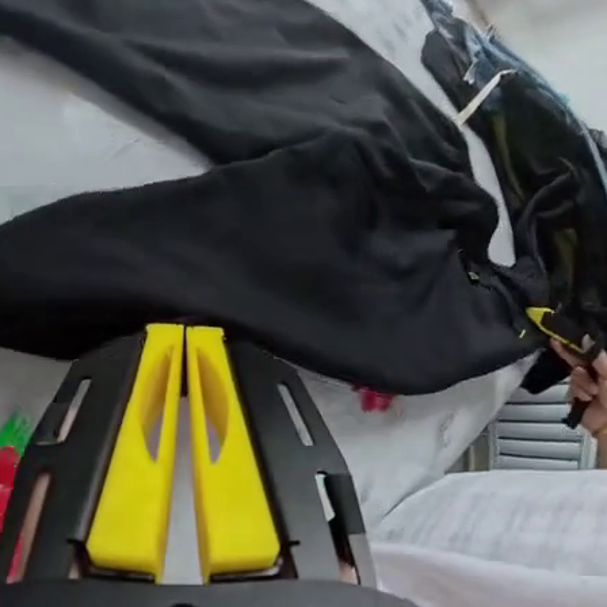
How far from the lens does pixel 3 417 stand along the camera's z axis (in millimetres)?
133

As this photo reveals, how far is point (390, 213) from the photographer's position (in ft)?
1.19

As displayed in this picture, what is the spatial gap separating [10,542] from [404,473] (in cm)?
34.9

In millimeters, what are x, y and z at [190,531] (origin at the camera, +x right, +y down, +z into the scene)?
(-59, 134, 191)

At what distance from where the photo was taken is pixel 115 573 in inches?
2.00

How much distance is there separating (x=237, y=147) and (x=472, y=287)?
0.33 metres

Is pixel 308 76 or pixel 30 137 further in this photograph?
pixel 308 76

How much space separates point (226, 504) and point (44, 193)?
0.18 metres

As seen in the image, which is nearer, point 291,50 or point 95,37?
point 95,37

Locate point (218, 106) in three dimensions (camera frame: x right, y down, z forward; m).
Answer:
(-0.052, -0.139, 0.246)

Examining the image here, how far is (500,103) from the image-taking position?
0.69 metres

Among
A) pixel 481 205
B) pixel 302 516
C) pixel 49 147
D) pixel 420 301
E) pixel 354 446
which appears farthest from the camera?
pixel 481 205

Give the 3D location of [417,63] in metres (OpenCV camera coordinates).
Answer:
(0.216, -0.398, 0.580)

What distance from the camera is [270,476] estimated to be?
0.243 ft

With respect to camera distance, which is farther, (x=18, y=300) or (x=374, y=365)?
(x=374, y=365)

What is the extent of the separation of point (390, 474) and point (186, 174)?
29.5 cm

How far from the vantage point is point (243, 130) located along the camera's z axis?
252mm

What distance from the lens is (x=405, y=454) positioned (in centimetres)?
34.4

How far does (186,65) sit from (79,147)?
0.11m

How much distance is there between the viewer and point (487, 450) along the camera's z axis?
5.653 ft

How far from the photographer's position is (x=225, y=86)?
25.9cm

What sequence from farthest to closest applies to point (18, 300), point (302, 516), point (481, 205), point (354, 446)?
point (481, 205), point (354, 446), point (18, 300), point (302, 516)

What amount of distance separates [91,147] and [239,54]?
161 mm
